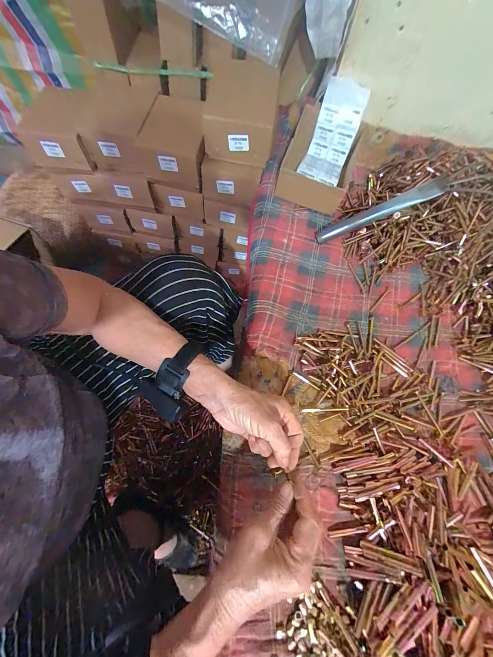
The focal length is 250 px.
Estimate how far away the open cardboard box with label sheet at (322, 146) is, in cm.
52.5
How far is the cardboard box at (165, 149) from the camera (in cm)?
57.7
